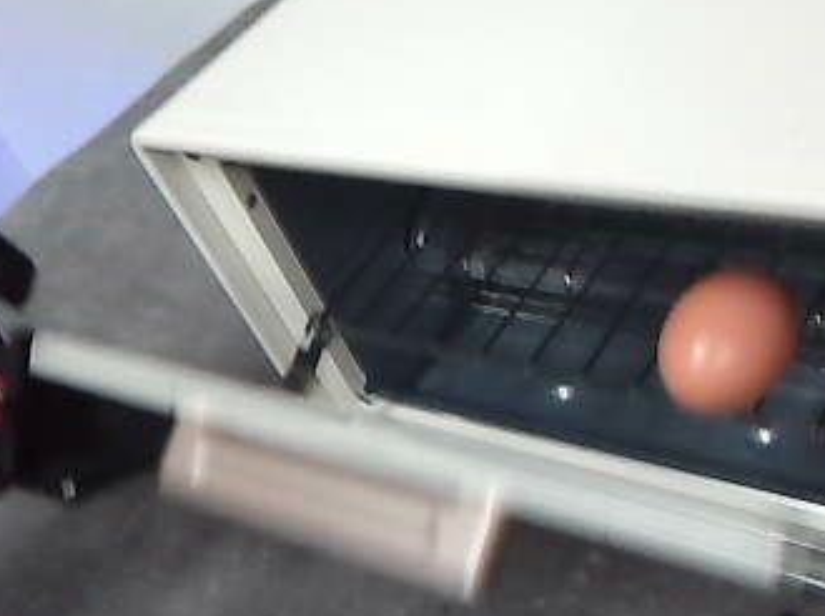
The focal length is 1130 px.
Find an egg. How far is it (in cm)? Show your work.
Pixel: (730, 336)
Edges: (672, 395), (780, 287)
Span in the image = √((780 - 672)² + (395 - 287)²) = 153 px
True span ≈ 5.0 cm
Depth = focal length · true span / span in the image = 1130 · 5.0 / 153 = 36.9 cm
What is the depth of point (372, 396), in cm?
52.8
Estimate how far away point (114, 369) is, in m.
0.426
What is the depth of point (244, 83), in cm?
42.7
